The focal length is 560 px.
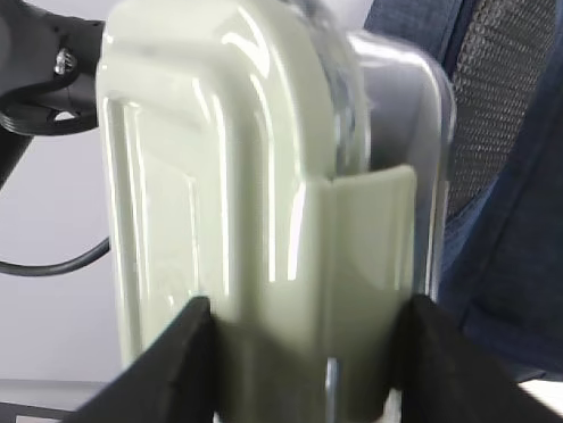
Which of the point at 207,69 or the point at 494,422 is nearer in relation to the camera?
the point at 494,422

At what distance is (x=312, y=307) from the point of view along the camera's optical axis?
92 millimetres

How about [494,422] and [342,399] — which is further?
[342,399]

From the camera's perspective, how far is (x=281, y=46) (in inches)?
3.45

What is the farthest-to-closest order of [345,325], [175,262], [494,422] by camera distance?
[175,262] → [345,325] → [494,422]

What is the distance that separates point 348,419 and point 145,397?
0.039 meters

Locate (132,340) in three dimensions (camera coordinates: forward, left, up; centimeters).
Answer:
(15.7, 4.1, -3.6)

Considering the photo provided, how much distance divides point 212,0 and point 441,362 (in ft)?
0.239

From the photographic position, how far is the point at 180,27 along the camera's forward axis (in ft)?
0.362

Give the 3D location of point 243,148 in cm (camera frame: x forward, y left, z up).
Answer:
(9.3, 0.6, 1.0)

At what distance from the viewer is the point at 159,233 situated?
132mm

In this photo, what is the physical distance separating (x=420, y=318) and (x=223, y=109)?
5.2 cm

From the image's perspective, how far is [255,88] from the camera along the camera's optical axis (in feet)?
0.302

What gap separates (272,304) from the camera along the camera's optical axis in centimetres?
9.6

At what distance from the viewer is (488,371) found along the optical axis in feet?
0.278

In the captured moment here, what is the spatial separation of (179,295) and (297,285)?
1.76 inches

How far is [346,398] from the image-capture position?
0.323 ft

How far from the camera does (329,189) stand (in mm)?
86

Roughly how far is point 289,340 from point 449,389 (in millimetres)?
28

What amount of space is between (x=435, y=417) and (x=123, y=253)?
9.6 cm

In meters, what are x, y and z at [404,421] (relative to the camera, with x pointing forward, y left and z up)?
(0.107, -0.024, -0.040)

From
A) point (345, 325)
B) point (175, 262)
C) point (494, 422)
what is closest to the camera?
point (494, 422)
